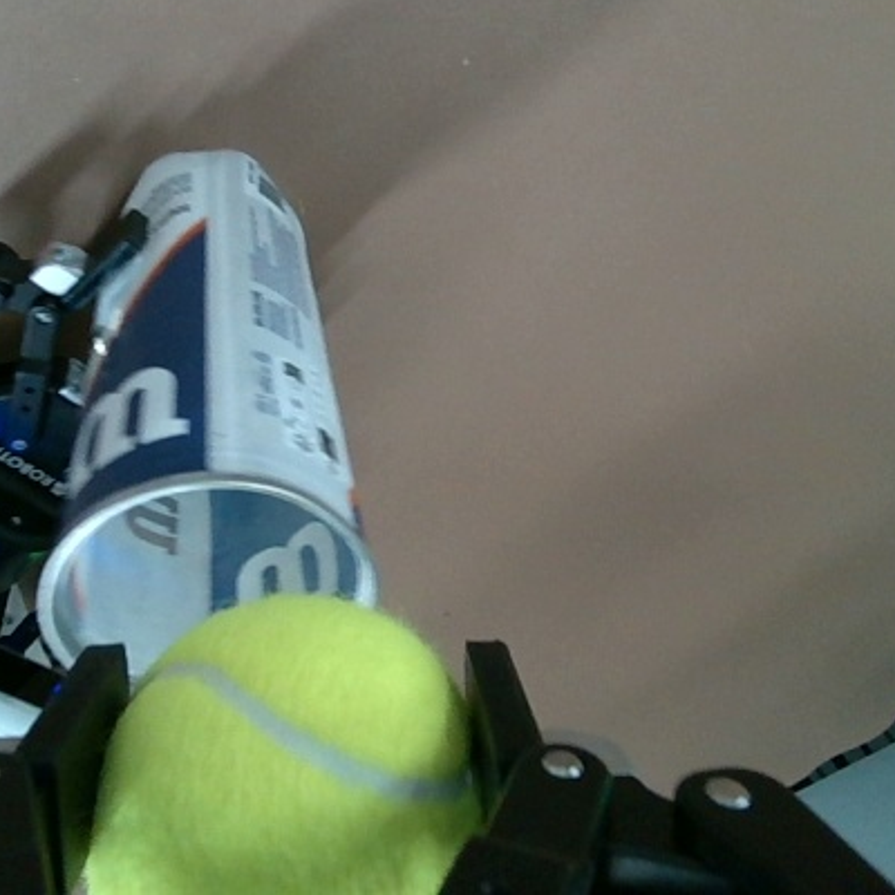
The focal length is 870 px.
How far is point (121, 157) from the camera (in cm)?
34.7
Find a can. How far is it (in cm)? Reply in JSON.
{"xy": [209, 504], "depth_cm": 21.0}
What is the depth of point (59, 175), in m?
0.346
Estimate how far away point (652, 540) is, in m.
0.527
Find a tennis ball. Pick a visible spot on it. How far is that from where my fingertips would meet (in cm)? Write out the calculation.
Where the fingertips would meet: at (295, 676), depth ≈ 16.4 cm
Tennis ball: at (289, 755), depth ≈ 11.9 cm
Ahead = object depth - fingertip depth = 11.9 - 16.4 = -4.5 cm
Right of the fingertips ≈ 0.2 cm
Down from the fingertips ≈ -0.6 cm
Straight-line distance = √(ahead² + right² + down²) = √((-4.5)² + 0.2² + (-0.6)²) = 4.5 cm
